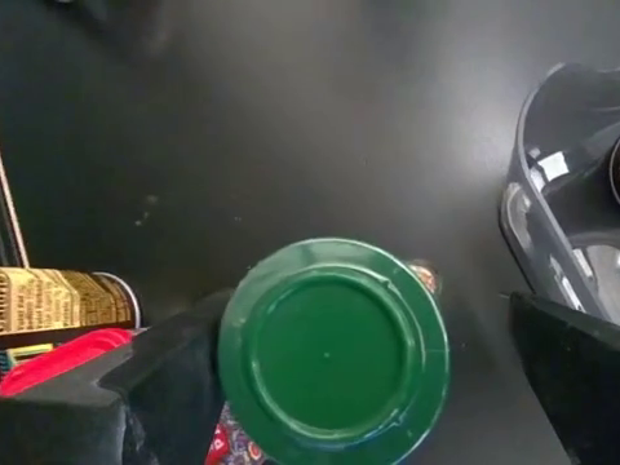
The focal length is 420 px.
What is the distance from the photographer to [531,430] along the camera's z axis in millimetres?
156

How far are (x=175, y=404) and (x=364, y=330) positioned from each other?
0.035 metres

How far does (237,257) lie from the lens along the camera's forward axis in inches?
7.89

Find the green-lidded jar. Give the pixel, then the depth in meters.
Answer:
[333, 349], 0.076 meters

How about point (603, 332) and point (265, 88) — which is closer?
point (603, 332)

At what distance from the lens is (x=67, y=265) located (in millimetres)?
226

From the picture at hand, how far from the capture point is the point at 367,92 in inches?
7.65

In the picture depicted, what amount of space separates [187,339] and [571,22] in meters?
0.200

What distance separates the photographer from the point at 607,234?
0.514 feet

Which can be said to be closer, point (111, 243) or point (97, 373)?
point (97, 373)

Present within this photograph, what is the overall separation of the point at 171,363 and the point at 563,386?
2.99 inches

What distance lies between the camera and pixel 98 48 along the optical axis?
0.241 m

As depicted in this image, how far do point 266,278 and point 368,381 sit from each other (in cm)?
2.7

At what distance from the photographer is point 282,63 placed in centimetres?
20.9

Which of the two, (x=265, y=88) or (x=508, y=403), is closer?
(x=508, y=403)

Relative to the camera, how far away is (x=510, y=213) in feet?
0.552

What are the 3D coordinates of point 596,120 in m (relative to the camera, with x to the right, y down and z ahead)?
(0.118, -0.046, 0.163)

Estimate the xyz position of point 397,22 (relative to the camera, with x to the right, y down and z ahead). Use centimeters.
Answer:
(4.2, -10.0, 19.5)
